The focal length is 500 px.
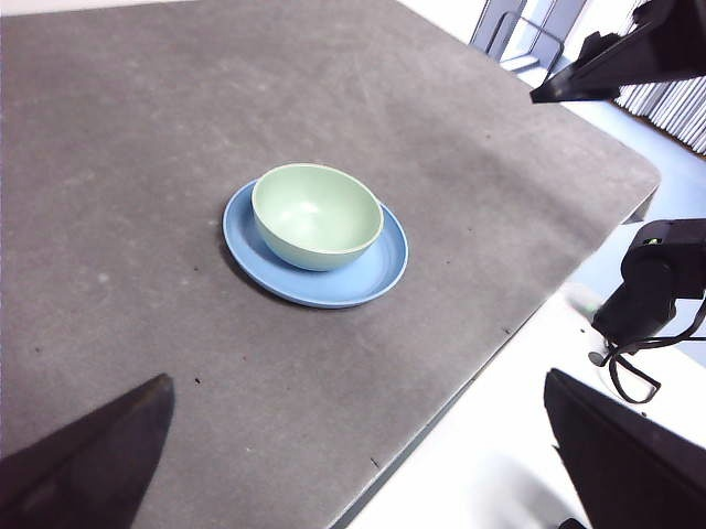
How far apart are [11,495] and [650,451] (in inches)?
3.93

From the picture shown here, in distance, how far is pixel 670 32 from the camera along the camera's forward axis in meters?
0.348

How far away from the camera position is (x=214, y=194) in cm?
57.1

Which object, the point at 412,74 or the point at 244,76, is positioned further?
the point at 412,74

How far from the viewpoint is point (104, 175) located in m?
0.543

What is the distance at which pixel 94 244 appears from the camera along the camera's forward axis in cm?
47.8

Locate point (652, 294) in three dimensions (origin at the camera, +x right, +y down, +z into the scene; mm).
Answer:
(289, 30, 500)

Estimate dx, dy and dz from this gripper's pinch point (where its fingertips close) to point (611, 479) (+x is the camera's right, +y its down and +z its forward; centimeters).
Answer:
(4.6, 1.0, -2.9)

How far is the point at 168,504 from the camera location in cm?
34.6

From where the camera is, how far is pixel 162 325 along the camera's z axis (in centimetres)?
43.6

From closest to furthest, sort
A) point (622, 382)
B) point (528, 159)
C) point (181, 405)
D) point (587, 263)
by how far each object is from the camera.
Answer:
point (181, 405), point (622, 382), point (587, 263), point (528, 159)

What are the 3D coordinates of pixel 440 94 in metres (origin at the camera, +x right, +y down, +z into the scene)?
(0.143, -0.309, 0.905)

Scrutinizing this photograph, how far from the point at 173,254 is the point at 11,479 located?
43.9 centimetres

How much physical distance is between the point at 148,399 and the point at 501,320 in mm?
490

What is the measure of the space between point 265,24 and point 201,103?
1.007ft

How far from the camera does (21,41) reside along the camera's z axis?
0.672 meters

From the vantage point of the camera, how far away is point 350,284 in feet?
1.705

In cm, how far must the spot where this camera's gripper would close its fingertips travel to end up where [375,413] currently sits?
32.6

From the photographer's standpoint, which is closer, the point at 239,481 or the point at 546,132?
the point at 239,481

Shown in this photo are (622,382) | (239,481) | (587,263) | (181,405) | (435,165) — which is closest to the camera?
(239,481)

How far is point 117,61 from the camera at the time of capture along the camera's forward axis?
0.701 m

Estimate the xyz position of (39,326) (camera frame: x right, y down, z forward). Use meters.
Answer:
(-0.260, 0.050, 0.407)

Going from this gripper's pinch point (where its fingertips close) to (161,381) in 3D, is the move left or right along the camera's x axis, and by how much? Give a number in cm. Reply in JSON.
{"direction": "left", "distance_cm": 4.7}

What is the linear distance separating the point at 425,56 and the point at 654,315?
698 mm

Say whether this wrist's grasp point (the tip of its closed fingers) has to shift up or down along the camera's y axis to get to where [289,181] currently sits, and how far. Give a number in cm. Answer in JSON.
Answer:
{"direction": "up", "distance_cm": 12.1}

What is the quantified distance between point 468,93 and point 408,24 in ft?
0.887

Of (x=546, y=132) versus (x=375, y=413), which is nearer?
(x=375, y=413)
